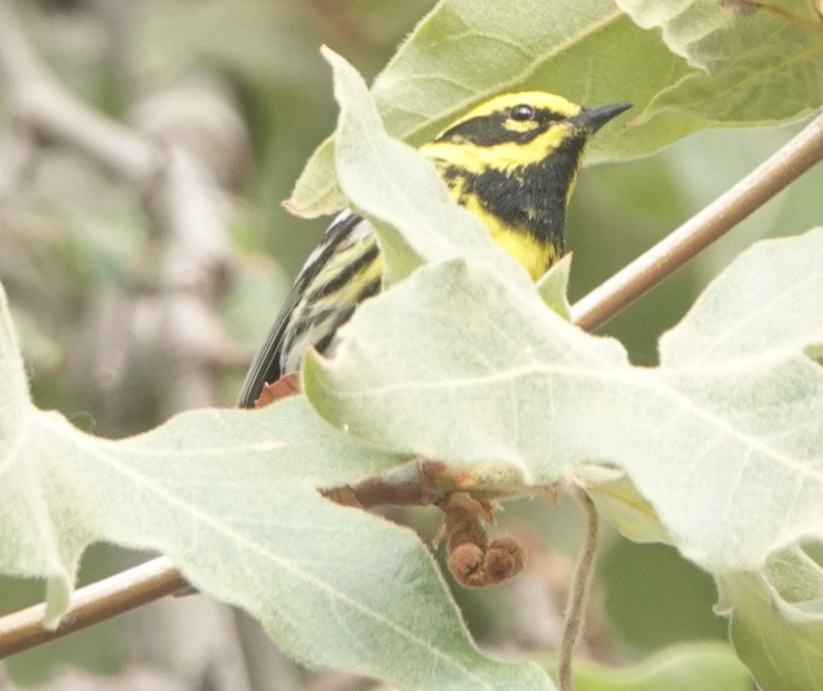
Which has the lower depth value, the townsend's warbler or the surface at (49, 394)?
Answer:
the townsend's warbler
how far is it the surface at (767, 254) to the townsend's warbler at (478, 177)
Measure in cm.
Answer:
16.3 cm
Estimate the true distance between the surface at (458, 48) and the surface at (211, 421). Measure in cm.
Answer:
6.3 cm
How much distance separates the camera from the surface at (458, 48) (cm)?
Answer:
28.9 cm
